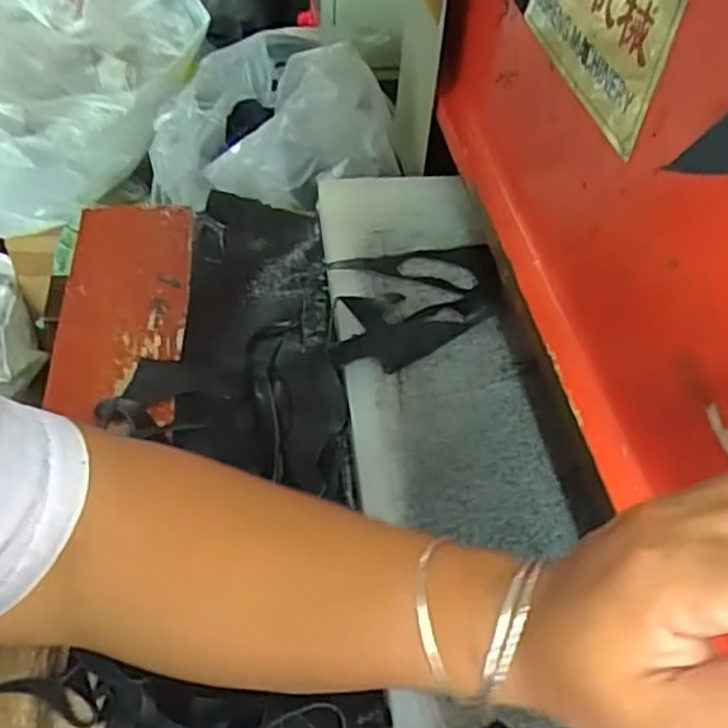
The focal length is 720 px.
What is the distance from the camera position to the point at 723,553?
0.210m

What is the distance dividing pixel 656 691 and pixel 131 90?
1.058 metres

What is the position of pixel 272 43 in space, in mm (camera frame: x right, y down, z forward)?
(-119, -415, 927)

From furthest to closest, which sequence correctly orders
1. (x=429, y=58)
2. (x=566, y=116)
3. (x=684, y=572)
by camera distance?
(x=429, y=58) → (x=566, y=116) → (x=684, y=572)

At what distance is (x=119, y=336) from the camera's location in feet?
1.975

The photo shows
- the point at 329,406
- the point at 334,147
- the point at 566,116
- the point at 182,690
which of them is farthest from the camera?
the point at 334,147

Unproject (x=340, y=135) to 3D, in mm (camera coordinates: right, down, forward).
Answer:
(-24, -233, 729)

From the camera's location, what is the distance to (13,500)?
0.266 meters

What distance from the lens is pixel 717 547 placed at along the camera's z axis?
212mm

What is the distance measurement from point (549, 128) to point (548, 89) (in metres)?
0.054

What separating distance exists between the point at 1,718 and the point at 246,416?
27.2cm

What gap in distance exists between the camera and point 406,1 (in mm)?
891

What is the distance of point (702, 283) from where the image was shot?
0.376 meters

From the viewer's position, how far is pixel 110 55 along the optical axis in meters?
1.074

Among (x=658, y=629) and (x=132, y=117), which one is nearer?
(x=658, y=629)

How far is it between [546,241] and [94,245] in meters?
0.416

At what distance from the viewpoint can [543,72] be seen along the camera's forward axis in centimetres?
61.2

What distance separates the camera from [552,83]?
0.619 m

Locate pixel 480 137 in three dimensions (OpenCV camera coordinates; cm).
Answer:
(11.9, -23.3, 73.7)

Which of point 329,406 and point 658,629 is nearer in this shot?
point 658,629

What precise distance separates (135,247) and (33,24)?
0.566 metres

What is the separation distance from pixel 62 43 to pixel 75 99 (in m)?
0.080

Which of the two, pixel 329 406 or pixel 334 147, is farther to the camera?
pixel 334 147
